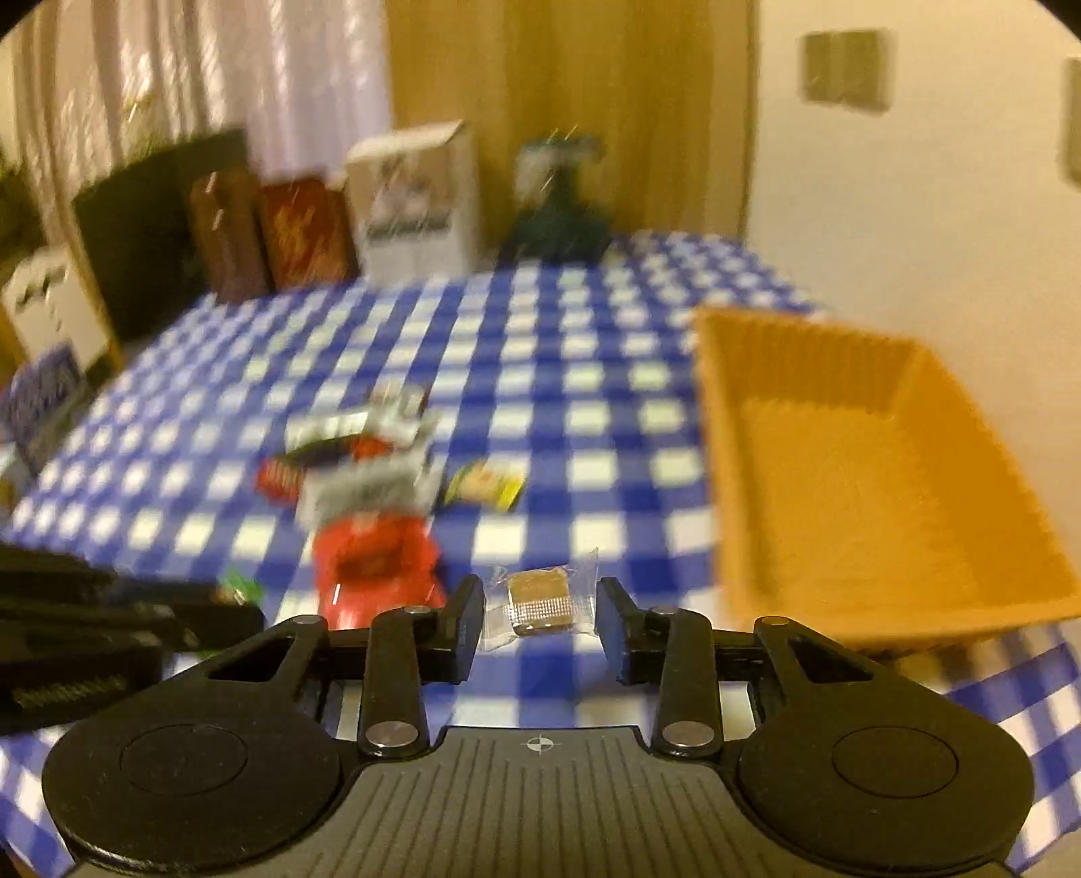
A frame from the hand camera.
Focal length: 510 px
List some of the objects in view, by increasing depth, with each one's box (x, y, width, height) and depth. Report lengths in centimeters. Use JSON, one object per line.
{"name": "red candy packet", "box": [313, 513, 133, 116], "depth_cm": 25.1}
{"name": "orange plastic bin", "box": [695, 309, 386, 339], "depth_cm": 28.4}
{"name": "silver snack packet", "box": [295, 450, 147, 81], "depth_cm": 29.6}
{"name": "yellow candy wrapper", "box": [443, 459, 82, 53], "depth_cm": 30.5}
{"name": "silver snack packet", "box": [285, 405, 153, 47], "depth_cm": 33.8}
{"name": "white cardboard box", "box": [346, 121, 135, 164], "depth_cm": 50.9}
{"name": "dark brown box", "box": [190, 170, 84, 134], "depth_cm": 53.6}
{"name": "dark brown box", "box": [260, 176, 98, 114], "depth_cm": 56.6}

